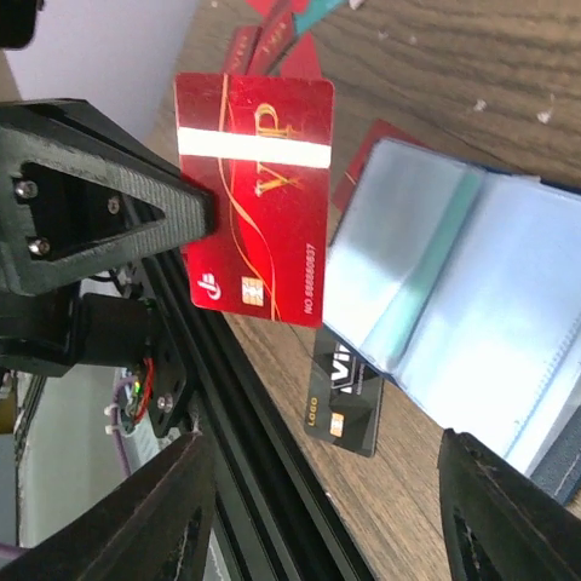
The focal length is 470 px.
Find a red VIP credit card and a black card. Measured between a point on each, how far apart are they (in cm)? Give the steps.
Red VIP credit card: pixel (254, 133), depth ≈ 15.3 cm
Black card: pixel (346, 387), depth ≈ 24.2 cm
Offset across the image ≈ 10.7 cm
Depth offset = 24.2 − 15.3 = 8.9 cm
Straight-line distance = √(offset across the image² + depth offset²) = √(10.7² + 8.9²) = 13.9 cm
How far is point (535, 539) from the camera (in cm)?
5.9
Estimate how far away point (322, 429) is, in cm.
25.1
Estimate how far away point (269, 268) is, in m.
0.171
